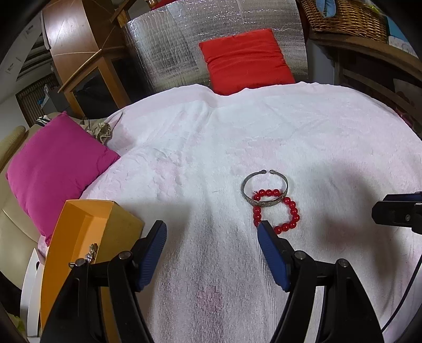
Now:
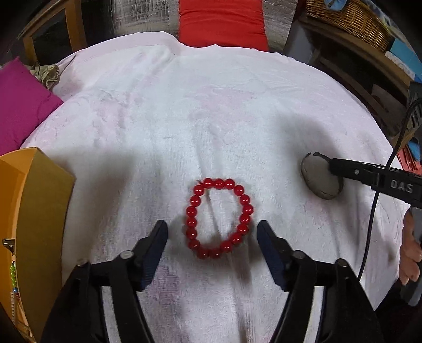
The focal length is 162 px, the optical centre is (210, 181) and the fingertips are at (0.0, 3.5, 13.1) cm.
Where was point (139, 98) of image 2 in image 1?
[189, 157]
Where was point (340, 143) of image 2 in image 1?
[366, 166]
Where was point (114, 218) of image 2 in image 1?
[177, 253]
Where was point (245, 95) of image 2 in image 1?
[275, 144]
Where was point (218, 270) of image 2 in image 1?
[252, 289]
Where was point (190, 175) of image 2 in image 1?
[233, 221]
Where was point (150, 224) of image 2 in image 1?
[203, 257]
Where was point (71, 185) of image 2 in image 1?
[141, 228]
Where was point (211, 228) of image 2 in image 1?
[250, 258]
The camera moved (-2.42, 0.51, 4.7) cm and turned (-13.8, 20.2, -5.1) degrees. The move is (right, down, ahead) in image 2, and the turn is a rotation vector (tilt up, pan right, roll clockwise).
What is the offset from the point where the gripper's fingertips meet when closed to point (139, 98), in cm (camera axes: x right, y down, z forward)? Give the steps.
In image 1: (189, 157)
Lens distortion: too large to triangulate
Depth by eye: about 20.8 cm
Right of the camera: about -11.0 cm
Down from the camera: about -12.7 cm
From the fingertips = (right, down, depth) - fingertips = (-11.0, -12.7, 20.8) - (0.0, 3.5, 13.1) = (-11.0, -16.2, 7.7) cm
Would the fingertips close on that exact spot? no
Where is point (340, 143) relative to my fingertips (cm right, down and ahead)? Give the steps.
In image 1: (366, 166)
Lens distortion: too large to triangulate
Depth by eye: about 19.1 cm
Right of the camera: about 20.6 cm
Down from the camera: about -5.9 cm
From the fingertips = (right, down, depth) - fingertips = (20.6, -5.9, 19.1) - (0.0, 3.5, 13.1) = (20.6, -9.4, 6.0) cm
Would the fingertips close on that exact spot? no
